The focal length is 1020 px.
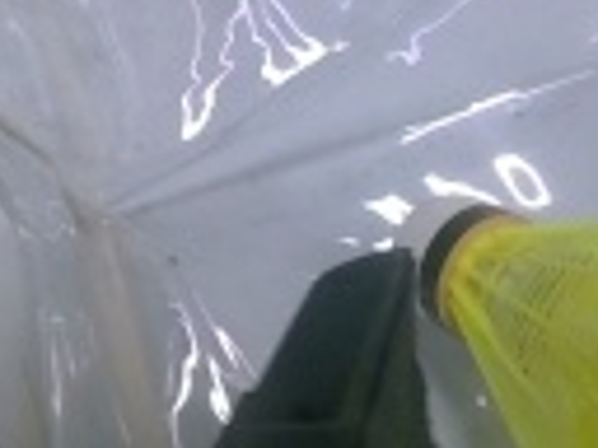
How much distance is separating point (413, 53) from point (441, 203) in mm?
42

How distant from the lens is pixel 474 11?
0.249 meters

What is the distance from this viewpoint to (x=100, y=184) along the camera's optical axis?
0.784 feet

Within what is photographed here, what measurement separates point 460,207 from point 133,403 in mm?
79

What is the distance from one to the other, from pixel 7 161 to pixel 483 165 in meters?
0.108

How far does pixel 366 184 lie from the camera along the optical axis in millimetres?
230

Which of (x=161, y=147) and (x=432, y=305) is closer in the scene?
(x=432, y=305)

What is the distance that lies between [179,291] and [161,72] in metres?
0.059

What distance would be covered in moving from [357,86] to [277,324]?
0.204 ft

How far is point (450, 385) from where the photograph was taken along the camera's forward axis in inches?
8.03

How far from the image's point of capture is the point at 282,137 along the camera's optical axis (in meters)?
0.240

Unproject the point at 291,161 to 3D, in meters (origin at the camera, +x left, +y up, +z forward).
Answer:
(0.000, 0.014, 0.237)

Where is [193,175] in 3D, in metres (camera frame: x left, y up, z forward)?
(0.022, 0.011, 0.238)

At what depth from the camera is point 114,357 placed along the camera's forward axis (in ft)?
0.701

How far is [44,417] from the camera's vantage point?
0.219 metres

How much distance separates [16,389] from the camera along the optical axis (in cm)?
22.3

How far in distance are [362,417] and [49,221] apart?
17.6cm

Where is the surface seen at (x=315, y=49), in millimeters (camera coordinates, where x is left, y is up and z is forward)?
(-5, 42, 251)

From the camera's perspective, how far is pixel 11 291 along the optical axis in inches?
9.23
